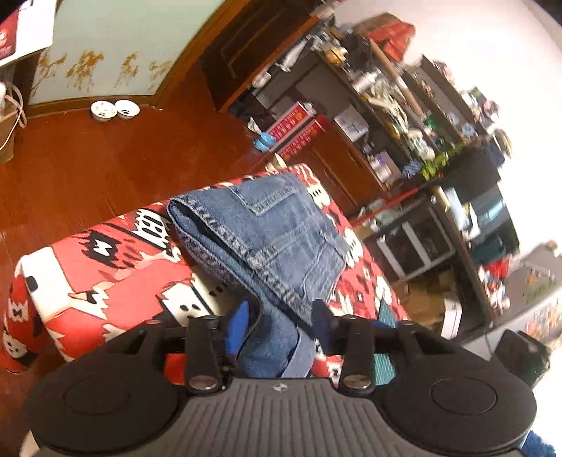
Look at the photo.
By what amount is pixel (249, 130) deeper than pixel (78, 194)? Answer: 1.08m
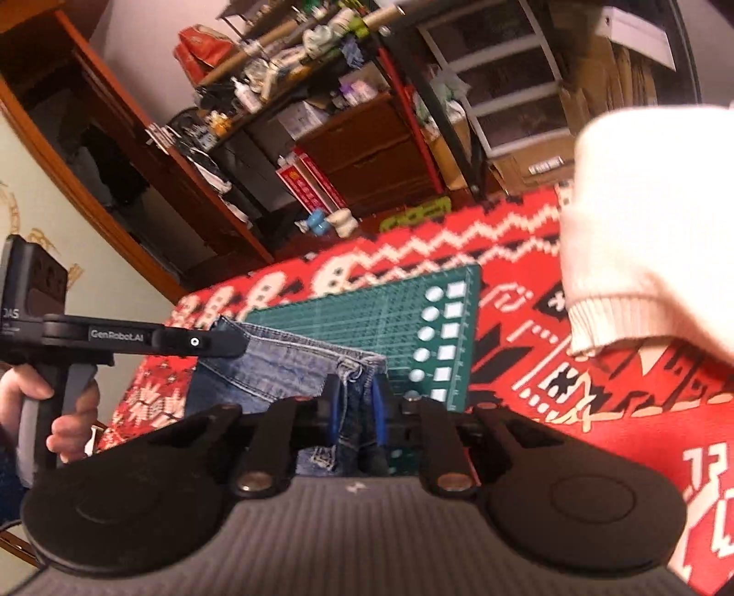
By what amount is pixel (111, 158) deeper than pixel (336, 325)? Answer: 1.75m
